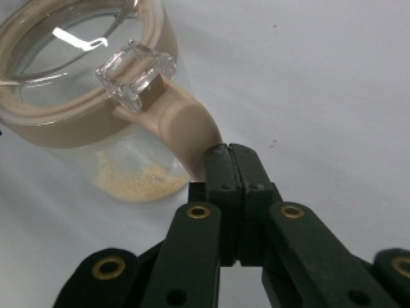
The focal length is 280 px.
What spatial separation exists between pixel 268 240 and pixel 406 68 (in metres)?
0.17

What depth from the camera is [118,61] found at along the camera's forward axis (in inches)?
3.35

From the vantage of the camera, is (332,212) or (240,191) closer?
(240,191)

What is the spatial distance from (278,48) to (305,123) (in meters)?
0.07

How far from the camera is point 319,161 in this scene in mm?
163

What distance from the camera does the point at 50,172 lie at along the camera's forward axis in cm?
19.9

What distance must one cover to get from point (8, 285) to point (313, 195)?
188 mm

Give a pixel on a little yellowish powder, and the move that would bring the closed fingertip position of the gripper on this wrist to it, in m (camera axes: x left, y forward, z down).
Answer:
[134, 180], offset (0.055, 0.070, 0.011)

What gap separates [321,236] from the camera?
62mm

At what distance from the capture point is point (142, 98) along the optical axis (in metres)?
0.09

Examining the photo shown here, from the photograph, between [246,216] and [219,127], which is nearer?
[246,216]

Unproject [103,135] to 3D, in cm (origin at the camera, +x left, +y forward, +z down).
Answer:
(3.7, 10.1, -0.7)

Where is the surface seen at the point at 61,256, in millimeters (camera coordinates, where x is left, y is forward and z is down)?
(88, 169, 62)

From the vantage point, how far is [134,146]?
19.2cm

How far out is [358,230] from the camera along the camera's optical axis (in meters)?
0.14

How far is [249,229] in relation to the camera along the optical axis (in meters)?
0.08

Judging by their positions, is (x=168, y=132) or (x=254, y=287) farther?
(x=254, y=287)
